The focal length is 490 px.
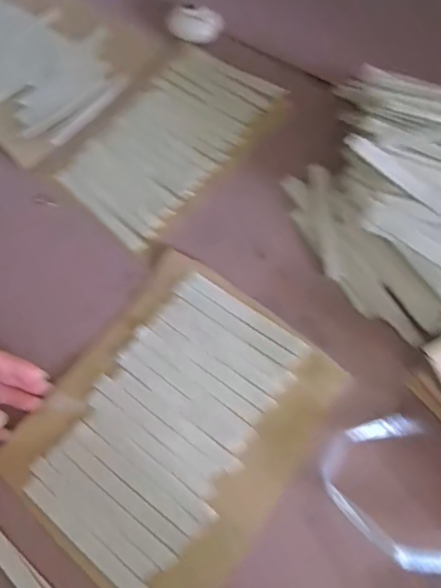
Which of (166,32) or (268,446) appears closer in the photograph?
(268,446)

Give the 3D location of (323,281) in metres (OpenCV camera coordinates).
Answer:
(0.085, -0.010, 0.438)

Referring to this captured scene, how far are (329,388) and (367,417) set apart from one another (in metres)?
0.033

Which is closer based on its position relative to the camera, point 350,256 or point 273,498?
point 273,498

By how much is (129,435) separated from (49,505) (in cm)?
7.6

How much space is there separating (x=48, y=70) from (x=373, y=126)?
0.343 m

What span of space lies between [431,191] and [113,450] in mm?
319

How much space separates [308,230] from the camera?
455 mm

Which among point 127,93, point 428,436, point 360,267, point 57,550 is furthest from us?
point 127,93

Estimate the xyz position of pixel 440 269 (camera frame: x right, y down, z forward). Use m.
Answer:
(0.171, -0.019, 0.420)

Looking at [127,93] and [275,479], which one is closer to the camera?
[275,479]

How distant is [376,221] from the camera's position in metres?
0.425

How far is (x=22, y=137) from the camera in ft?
1.576

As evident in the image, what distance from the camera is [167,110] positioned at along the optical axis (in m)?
0.480

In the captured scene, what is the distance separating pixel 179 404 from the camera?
387 millimetres

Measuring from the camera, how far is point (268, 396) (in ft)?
1.295

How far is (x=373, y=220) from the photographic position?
425 millimetres

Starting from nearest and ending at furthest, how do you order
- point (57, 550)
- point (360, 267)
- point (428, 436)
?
point (57, 550) → point (428, 436) → point (360, 267)

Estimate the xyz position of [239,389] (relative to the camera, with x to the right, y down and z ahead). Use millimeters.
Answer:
(13, 76, 396)

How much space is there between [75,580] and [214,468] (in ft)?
0.408

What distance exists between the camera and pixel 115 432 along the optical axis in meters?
0.372

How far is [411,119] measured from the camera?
1.410ft

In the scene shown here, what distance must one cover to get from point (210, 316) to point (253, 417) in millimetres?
89
